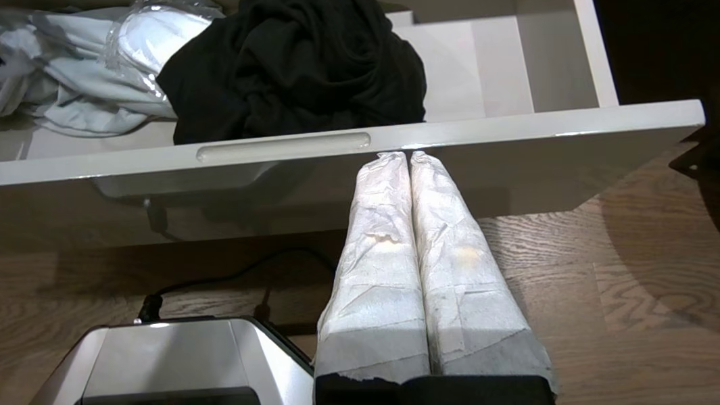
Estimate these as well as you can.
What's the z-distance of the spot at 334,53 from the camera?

39.7cm.

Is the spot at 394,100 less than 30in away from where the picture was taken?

Yes.

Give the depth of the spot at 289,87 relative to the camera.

39.7cm.

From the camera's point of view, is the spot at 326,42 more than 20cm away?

Yes.

